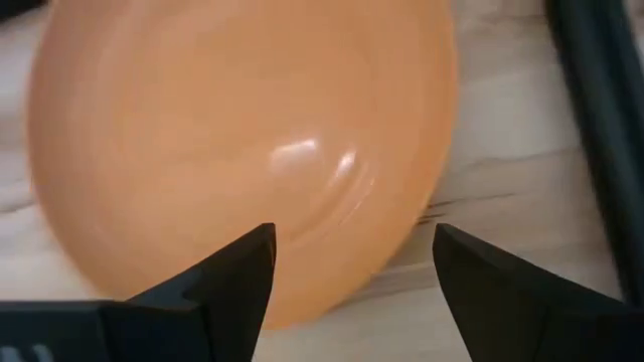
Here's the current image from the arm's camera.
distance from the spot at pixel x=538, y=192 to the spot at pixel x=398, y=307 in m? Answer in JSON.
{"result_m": 0.09}
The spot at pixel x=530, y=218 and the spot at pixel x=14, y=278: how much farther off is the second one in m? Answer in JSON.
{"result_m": 0.08}
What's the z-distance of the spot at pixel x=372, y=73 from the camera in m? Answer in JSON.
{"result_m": 0.18}
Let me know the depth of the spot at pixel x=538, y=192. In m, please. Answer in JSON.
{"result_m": 0.16}
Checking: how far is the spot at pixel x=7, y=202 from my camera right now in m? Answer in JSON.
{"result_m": 0.24}
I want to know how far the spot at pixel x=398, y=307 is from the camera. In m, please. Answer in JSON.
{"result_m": 0.17}
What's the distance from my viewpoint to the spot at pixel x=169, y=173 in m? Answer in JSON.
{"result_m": 0.21}
